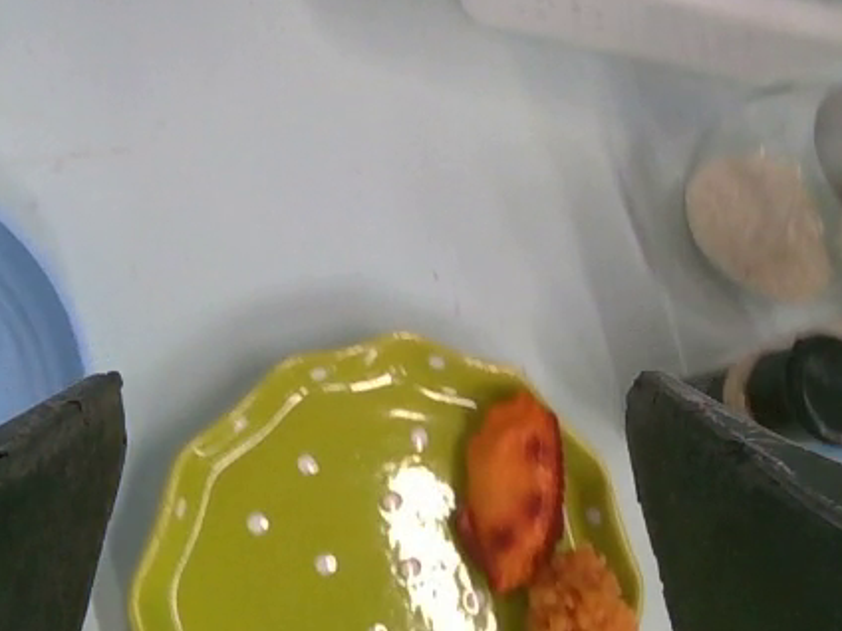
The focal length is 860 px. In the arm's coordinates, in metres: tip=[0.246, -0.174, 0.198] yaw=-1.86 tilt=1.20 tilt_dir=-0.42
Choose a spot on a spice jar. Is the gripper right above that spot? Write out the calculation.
Spice jar: at (831, 167)
Spot straight below the gripper: (227, 481)
Error right in the picture ≈ 0.223 m
Error up in the picture ≈ 0.122 m
Picture right, in the arm's axes = (cos(yaw), sin(yaw)) = (cos(-1.86), sin(-1.86)) = (-0.285, -0.958)
Picture up, in the arm's axes = (-sin(yaw), cos(yaw)) = (0.958, -0.285)
Move = error right × picture right + error up × picture up = 0.223 × (-0.285, -0.958) + 0.122 × (0.958, -0.285) = (0.053, -0.248) m
New position = tip + move = (0.246, -0.174) + (0.053, -0.248) = (0.299, -0.422) m
Distance to move = √(0.053² + (-0.248)²) = 0.254 m
Lined up (within 0.02 m)? 0.254 ≥ 0.02, so no
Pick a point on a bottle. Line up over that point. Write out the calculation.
Bottle: at (801, 385)
Spot straight below the gripper: (227, 481)
Error right in the picture ≈ 0.182 m
Error up in the picture ≈ 0.029 m
Picture right, in the arm's axes = (cos(yaw), sin(yaw)) = (cos(-1.86), sin(-1.86)) = (-0.285, -0.958)
Picture up, in the arm's axes = (-sin(yaw), cos(yaw)) = (0.958, -0.285)
Move = error right × picture right + error up × picture up = 0.182 × (-0.285, -0.958) + 0.029 × (0.958, -0.285) = (-0.024, -0.183) m
New position = tip + move = (0.246, -0.174) + (-0.024, -0.183) = (0.222, -0.357) m
Distance to move = √((-0.024)² + (-0.183)²) = 0.185 m
Lined up before the move (within 0.02 m)? 0.185 ≥ 0.02, so no
